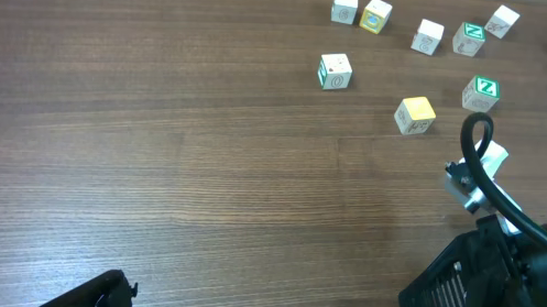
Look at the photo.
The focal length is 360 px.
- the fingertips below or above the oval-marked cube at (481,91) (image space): below
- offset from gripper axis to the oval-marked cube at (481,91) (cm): 21 to the right, 4 down
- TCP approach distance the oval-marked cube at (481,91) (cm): 35
